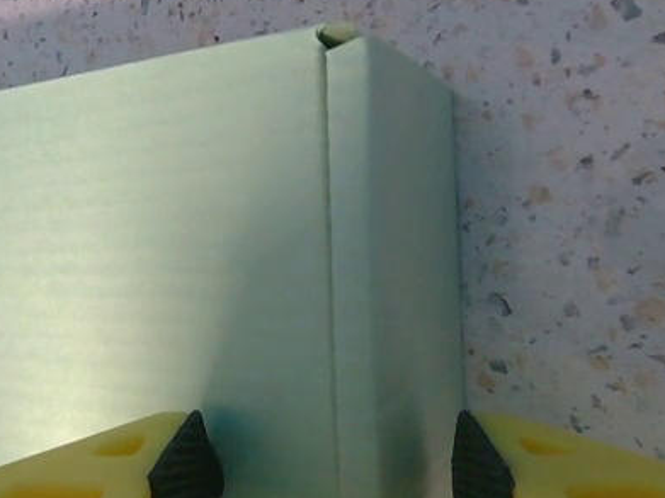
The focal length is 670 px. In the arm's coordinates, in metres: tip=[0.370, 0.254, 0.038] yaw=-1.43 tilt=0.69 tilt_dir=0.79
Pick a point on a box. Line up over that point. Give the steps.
Box: pixel (48, 262)
Spot straight below the gripper: (330, 446)
Error right in the picture ≈ -0.046 m
Error up in the picture ≈ 0.026 m
Picture right, in the arm's axes = (cos(yaw), sin(yaw)) = (cos(-1.43), sin(-1.43)) = (0.140, -0.990)
Picture up, in the arm's axes = (-sin(yaw), cos(yaw)) = (0.990, 0.140)
Move = error right × picture right + error up × picture up = -0.046 × (0.140, -0.990) + 0.026 × (0.990, 0.140) = (0.019, 0.049) m
Target = tip + move = (0.370, 0.254) + (0.019, 0.049) = (0.389, 0.303) m
Length of the move = √(0.019² + 0.049²) = 0.053 m
Lined up before moving (within 0.02 m)? 0.053 ≥ 0.02, so no
